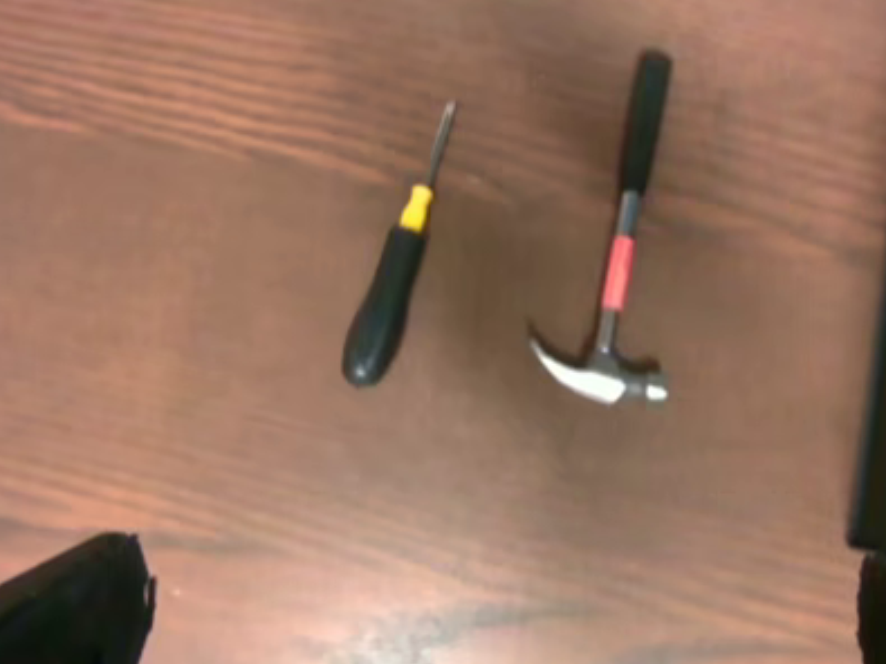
> Suppose an object were set at the exact midpoint of the screwdriver at (375, 333) and the hammer at (608, 377). Would it show up left of the screwdriver at (375, 333) in the image?
No.
> Which direction, left or right from the camera's perspective, does the hammer at (608, 377) travel if someone pushes it directly toward the screwdriver at (375, 333)?
Left.
